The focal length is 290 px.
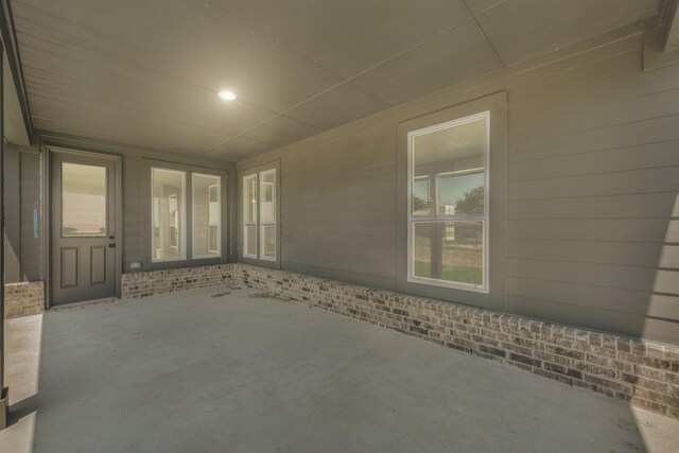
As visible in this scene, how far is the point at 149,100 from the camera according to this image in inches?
140

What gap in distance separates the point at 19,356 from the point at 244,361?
2.28m

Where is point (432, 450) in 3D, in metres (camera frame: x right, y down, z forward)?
(0.54, 1.31, 1.73)

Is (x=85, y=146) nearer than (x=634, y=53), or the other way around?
(x=634, y=53)

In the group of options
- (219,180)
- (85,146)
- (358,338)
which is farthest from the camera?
(219,180)

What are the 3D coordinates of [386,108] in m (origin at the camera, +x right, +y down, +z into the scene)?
(0.62, -1.53, 3.84)

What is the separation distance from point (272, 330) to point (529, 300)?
2864 millimetres

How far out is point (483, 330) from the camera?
2900 mm

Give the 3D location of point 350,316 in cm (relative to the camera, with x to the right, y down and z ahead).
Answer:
(16, 128, 420)

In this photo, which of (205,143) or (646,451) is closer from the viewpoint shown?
(646,451)

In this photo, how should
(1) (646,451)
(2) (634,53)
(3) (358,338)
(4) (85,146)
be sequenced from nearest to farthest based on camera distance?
(1) (646,451) < (2) (634,53) < (3) (358,338) < (4) (85,146)

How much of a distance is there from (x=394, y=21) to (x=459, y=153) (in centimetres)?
158

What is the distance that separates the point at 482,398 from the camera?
2246 mm

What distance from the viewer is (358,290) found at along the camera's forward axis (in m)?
4.12

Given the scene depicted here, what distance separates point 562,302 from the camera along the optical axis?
257 centimetres

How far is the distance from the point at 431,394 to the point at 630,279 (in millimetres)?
1768

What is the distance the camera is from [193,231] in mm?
6246

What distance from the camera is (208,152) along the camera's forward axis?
19.7ft

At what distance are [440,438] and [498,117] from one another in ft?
9.22

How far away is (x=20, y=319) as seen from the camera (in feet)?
13.8

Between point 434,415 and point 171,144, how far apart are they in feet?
19.0

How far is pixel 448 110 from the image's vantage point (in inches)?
131
